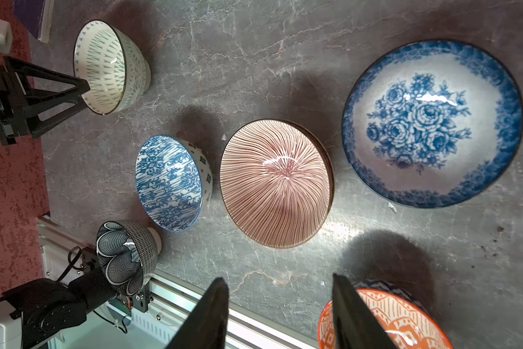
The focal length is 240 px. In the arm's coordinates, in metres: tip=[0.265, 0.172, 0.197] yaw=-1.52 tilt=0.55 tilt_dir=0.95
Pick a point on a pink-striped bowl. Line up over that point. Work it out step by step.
Pink-striped bowl: at (277, 182)
Spot straight below the gripper: (350, 184)
Error right in the image ≈ -0.075 m
Error up in the image ≈ 0.002 m
Image right, in the arm's axes = (cos(yaw), sin(yaw)) = (cos(-1.52), sin(-1.52)) = (0.051, -0.999)
Image up, in the arm's axes = (-sin(yaw), cos(yaw)) = (0.999, 0.051)
Move = error right * image right + error up * image up = -0.075 * (0.051, -0.999) + 0.002 * (0.999, 0.051) = (-0.002, 0.075) m
Goal = tip + move = (0.265, 0.172) + (-0.002, 0.075) = (0.263, 0.247) m
Distance to move = sqrt((-0.002)^2 + 0.075^2) = 0.075 m
Lined up to begin with (within 0.02 m)? 0.075 >= 0.02, so no
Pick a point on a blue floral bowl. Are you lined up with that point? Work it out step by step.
Blue floral bowl: at (433, 118)
Spot straight below the gripper: (350, 184)
Error right in the image ≈ 0.072 m
Error up in the image ≈ 0.068 m
Image right, in the arm's axes = (cos(yaw), sin(yaw)) = (cos(-1.52), sin(-1.52)) = (0.051, -0.999)
Image up, in the arm's axes = (-sin(yaw), cos(yaw)) = (0.999, 0.051)
Move = error right * image right + error up * image up = 0.072 * (0.051, -0.999) + 0.068 * (0.999, 0.051) = (0.072, -0.068) m
Goal = tip + move = (0.265, 0.172) + (0.072, -0.068) = (0.337, 0.104) m
Distance to move = sqrt(0.072^2 + (-0.068)^2) = 0.099 m
Lined up (within 0.02 m)? 0.099 >= 0.02, so no
